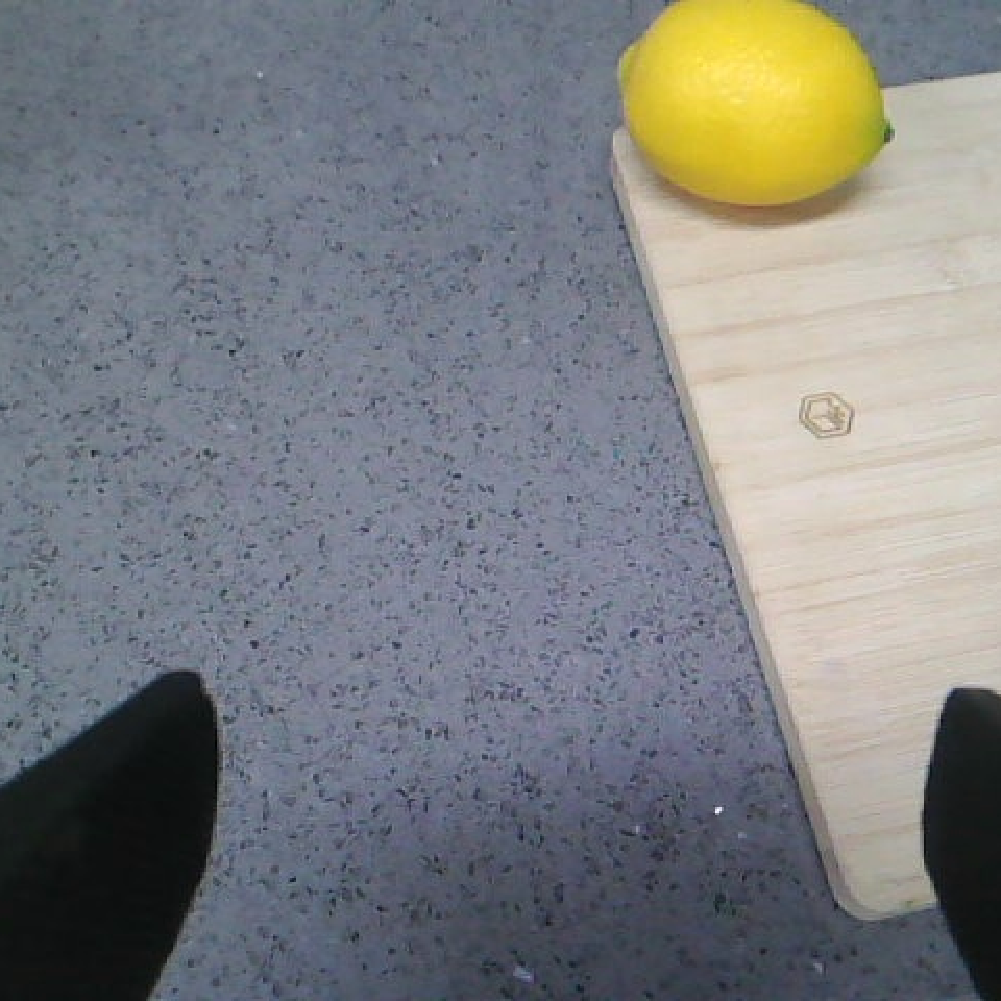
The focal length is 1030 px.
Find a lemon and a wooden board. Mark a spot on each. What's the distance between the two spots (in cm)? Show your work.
Lemon: pixel (753, 105), depth ≈ 31.8 cm
Wooden board: pixel (981, 484), depth ≈ 31.1 cm
Gap in the image plane ≈ 13.5 cm
Depth gap = 31.8 - 31.1 = 0.7 cm
Straight-line distance = √(gap in the image plane² + depth gap²) = √(13.5² + 0.7²) = 13.5 cm
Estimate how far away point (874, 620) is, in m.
0.289
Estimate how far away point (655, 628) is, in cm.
30.5
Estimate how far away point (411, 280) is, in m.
0.371
